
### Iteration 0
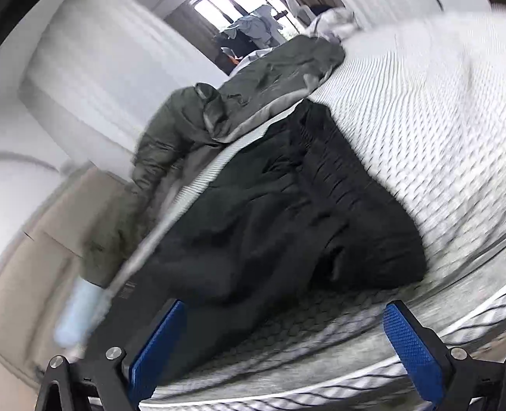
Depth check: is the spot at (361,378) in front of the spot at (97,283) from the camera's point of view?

Yep.


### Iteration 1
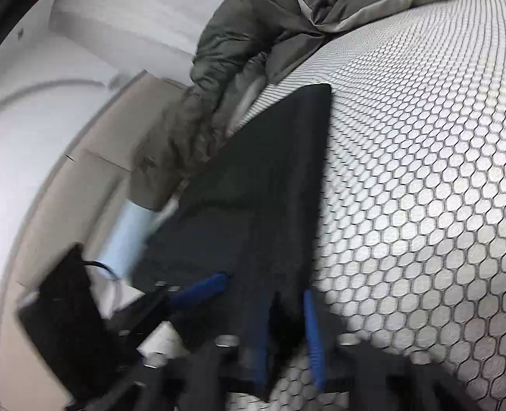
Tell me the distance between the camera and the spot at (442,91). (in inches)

4.5

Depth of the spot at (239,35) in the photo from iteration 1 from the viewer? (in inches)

24.2

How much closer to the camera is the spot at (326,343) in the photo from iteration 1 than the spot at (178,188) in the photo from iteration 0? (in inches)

33.1


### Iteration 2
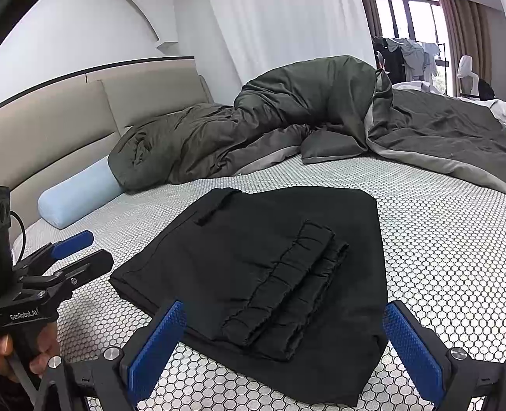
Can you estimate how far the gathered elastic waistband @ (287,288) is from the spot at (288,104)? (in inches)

26.8

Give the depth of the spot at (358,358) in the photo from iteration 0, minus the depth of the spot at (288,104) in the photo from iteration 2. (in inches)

-24.1

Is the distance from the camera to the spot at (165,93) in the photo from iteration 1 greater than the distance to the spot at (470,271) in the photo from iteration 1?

Yep.

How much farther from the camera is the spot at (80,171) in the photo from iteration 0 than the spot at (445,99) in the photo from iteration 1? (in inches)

68.2

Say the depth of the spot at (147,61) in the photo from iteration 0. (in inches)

63.5

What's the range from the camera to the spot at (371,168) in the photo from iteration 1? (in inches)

5.5

